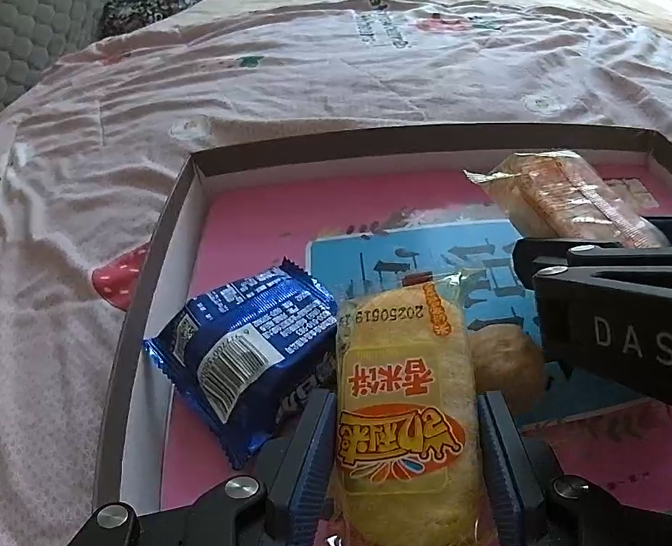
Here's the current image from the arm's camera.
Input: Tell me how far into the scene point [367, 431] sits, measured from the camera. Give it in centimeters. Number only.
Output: 11.1
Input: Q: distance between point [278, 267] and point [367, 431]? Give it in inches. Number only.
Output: 3.9
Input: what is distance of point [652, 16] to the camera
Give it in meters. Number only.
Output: 0.705
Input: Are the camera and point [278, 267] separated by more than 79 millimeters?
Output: yes
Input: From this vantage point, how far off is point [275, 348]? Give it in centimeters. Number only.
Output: 15.3
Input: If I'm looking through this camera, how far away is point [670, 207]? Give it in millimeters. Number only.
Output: 218
